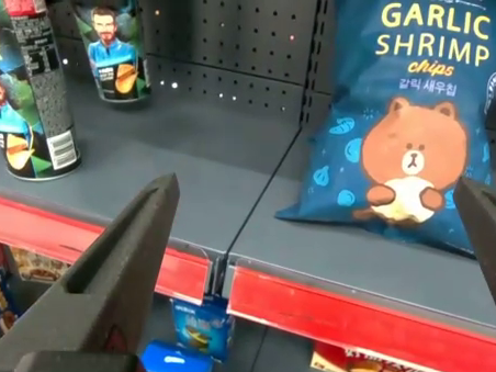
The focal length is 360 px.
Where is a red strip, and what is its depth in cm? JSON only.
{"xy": [333, 318], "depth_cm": 28.5}
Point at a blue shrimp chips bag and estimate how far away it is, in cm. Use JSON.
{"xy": [425, 49], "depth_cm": 27.8}
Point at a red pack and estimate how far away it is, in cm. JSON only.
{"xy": [369, 371], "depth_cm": 60.9}
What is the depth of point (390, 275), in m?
0.30
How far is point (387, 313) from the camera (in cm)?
28.1
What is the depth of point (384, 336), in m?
0.28
